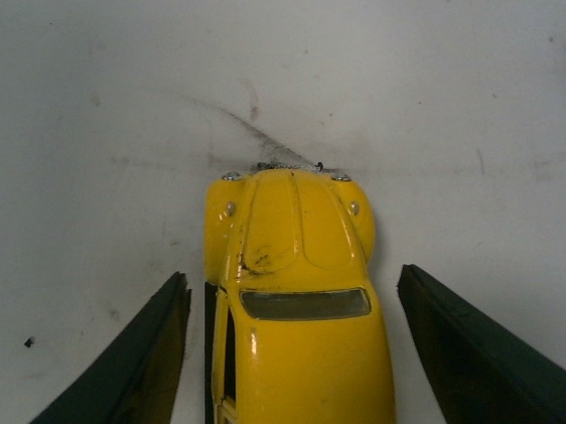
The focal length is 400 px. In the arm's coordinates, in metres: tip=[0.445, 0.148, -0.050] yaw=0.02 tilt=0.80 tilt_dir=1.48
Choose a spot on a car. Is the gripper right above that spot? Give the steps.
Car: pixel (298, 347)
Where the gripper would land: (275, 277)
Error right in the picture ≈ 0.003 m
Error up in the picture ≈ -0.016 m
Picture right, in the arm's axes = (cos(yaw), sin(yaw)) = (cos(0.02), sin(0.02)) = (1.000, 0.020)
Picture up, in the arm's axes = (-sin(yaw), cos(yaw)) = (-0.020, 1.000)
Move = error right × picture right + error up × picture up = 0.003 × (1.000, 0.020) + (-0.016) × (-0.020, 1.000) = (0.003, -0.016) m
Target = tip + move = (0.445, 0.148) + (0.003, -0.016) = (0.448, 0.132) m
Distance to move = √(0.003² + (-0.016)²) = 0.016 m
Lined up (within 0.02 m)? 0.016 < 0.02, so yes
